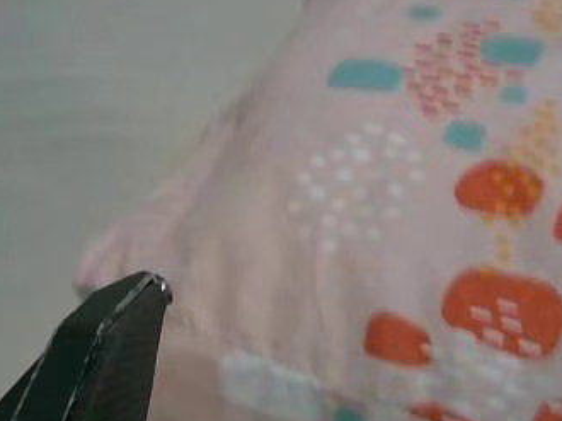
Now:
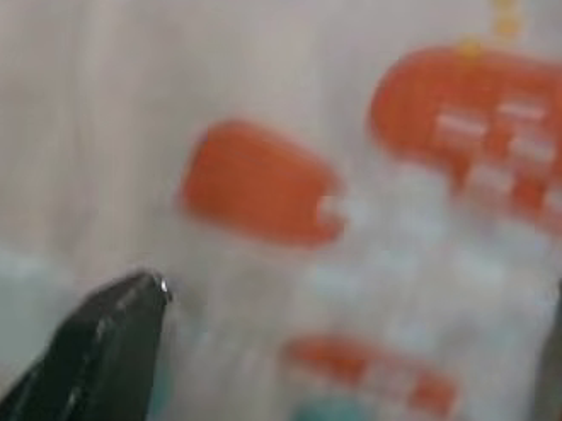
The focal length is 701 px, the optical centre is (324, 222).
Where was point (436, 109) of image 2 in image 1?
[469, 303]
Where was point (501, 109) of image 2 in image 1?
[498, 303]
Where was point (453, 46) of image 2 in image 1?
[478, 270]
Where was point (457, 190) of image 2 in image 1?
[480, 341]
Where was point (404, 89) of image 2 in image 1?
[456, 293]
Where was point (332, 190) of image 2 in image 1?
[426, 341]
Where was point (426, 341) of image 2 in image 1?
[469, 407]
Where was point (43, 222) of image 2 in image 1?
[304, 358]
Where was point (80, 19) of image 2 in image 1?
[310, 262]
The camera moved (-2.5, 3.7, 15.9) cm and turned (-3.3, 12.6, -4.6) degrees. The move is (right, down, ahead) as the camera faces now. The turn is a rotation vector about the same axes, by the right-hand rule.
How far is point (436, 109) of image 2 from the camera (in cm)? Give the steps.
In image 1: (469, 303)
Lens distortion: small
Corrected for the turn = (469, 303) rotated by (3.3, -12.6, 4.6) degrees = (307, 266)
Parallax in y = 266 - 109 = 157 px
Pixels from centre = 266 - 222 = 44 px
Depth = (focal length · move down - pixels from centre · move ahead) / parallax = (701 · 3.7 - 44 · 15.9) / 157 = (2593.7 - 699.6) / 157 = 1894.1 / 157 = 12.1 cm
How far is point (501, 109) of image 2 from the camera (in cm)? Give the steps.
In image 1: (498, 303)
Lens distortion: small
Corrected for the turn = (498, 303) rotated by (3.3, -12.6, 4.6) degrees = (335, 268)
Parallax in x = 335 - 501 = -166 px
Pixels from centre = 335 - 324 = 11 px
Depth = (focal length · move right - pixels from centre · move ahead) / parallax = (701 · (-2.5) - 11 · 15.9) / (-166) = (-1752.5 - 174.9) / (-166) = -1927.4 / (-166) = 11.6 cm
